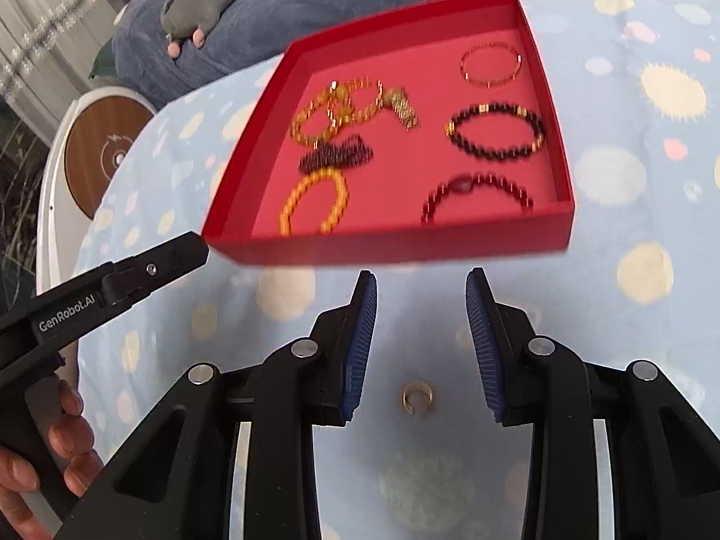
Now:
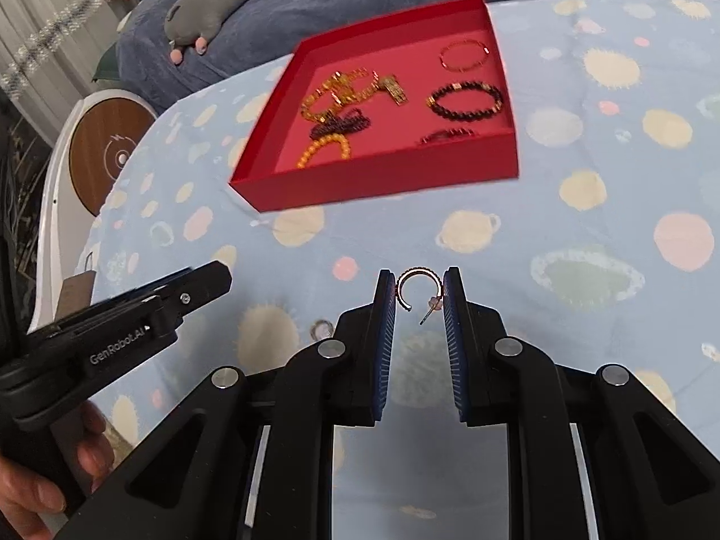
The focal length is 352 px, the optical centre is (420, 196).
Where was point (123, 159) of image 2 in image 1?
[120, 161]
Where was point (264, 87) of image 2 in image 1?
[252, 96]
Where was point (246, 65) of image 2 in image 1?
[245, 59]
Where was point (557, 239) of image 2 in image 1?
[611, 343]
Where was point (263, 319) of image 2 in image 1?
hidden
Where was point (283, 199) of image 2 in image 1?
[266, 259]
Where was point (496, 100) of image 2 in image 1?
[536, 133]
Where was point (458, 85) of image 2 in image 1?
[486, 107]
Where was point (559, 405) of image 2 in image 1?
on the gripper
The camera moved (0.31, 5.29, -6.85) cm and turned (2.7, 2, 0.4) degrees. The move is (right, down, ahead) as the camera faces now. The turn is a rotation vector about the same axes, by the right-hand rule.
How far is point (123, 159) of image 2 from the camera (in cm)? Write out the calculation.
Same point in image 1: (120, 161)
Lens distortion: too large to triangulate
Depth: about 88.1 cm
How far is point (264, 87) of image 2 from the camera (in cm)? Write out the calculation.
Same point in image 1: (252, 96)
Lens distortion: too large to triangulate
Depth: about 47.6 cm
